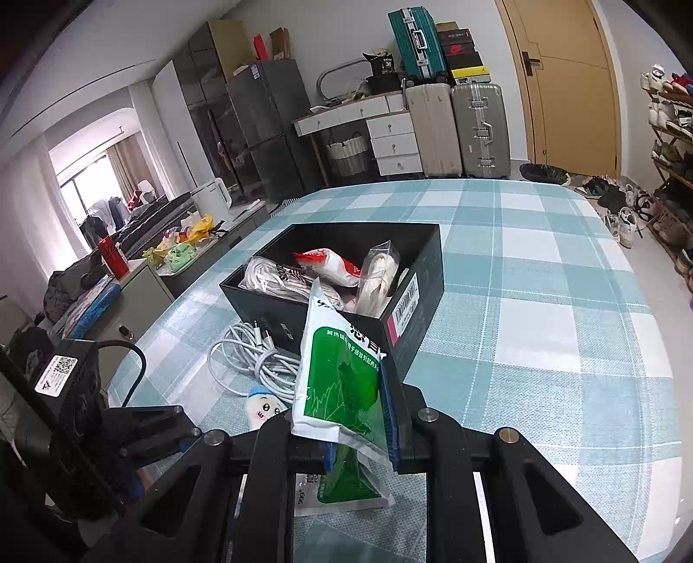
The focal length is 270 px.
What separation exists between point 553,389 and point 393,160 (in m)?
2.00

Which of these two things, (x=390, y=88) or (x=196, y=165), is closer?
(x=390, y=88)

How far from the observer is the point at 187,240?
0.94 metres

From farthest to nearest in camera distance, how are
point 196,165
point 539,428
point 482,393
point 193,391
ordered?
1. point 196,165
2. point 193,391
3. point 482,393
4. point 539,428

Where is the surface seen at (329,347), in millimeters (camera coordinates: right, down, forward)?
(-10, 16, 92)

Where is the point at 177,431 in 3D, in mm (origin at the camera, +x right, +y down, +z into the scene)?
(-132, 95, 141)

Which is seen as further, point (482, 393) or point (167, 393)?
point (167, 393)

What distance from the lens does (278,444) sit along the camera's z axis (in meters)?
0.07

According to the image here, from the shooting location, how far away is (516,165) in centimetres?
168.9

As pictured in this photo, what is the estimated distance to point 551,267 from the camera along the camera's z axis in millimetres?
242

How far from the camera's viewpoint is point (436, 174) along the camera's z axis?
1.74 metres

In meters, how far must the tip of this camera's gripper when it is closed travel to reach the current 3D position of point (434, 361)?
0.09

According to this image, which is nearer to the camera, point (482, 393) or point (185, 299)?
point (482, 393)

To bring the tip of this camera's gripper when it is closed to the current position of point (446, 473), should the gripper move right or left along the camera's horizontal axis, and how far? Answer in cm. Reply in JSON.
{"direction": "right", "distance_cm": 2.0}

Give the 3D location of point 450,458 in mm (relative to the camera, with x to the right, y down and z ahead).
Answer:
(24, 42, 58)

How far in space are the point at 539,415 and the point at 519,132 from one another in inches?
92.02

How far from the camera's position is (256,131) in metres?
2.01

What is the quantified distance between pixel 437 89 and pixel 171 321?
1874 mm

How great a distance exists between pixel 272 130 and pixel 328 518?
2.59 meters

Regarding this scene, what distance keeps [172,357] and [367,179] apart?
2099 mm

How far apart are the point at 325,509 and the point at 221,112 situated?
320.1 centimetres

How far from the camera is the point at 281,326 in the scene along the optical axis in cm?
21.7

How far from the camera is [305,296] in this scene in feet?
0.75

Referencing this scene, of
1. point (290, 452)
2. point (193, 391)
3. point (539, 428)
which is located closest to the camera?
point (290, 452)

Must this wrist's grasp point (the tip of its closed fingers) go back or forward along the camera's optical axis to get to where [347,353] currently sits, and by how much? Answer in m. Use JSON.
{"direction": "back", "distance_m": 0.032}

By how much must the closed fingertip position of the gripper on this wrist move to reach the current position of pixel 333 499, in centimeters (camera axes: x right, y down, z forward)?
(-1.7, 8.6, 0.0)

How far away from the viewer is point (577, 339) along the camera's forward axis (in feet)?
0.55
